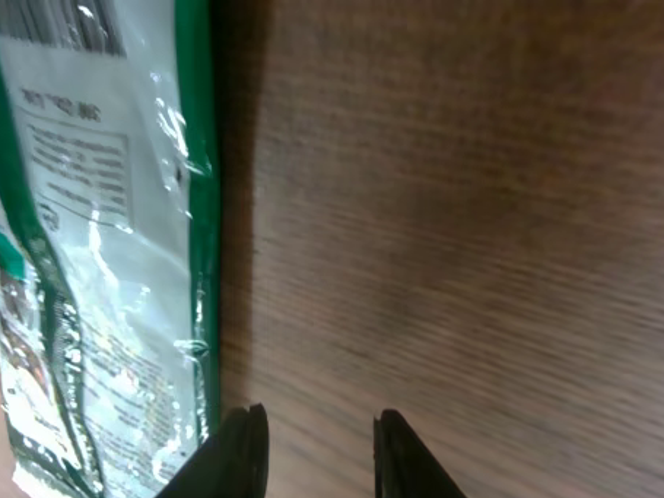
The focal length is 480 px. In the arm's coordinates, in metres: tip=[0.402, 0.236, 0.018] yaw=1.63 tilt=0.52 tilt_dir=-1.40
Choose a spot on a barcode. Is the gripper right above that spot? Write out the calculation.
Barcode: pixel (72, 24)
Going straight down, the gripper lands at: (360, 365)
Offset right in the picture: about -0.067 m
Offset up in the picture: about 0.073 m
Picture right, in the arm's axes = (cos(yaw), sin(yaw)) = (cos(1.63), sin(1.63)) = (-0.059, 0.998)
Picture up, in the arm's axes = (-sin(yaw), cos(yaw)) = (-0.998, -0.059)
Move = offset right * picture right + offset up * picture up = -0.067 * (-0.059, 0.998) + 0.073 * (-0.998, -0.059) = (-0.069, -0.071) m
Target = tip + move = (0.402, 0.236) + (-0.069, -0.071) = (0.333, 0.165) m
Length of the move = sqrt((-0.069)^2 + (-0.071)^2) = 0.099 m
Lined up (within 0.02 m)? 0.099 >= 0.02, so no
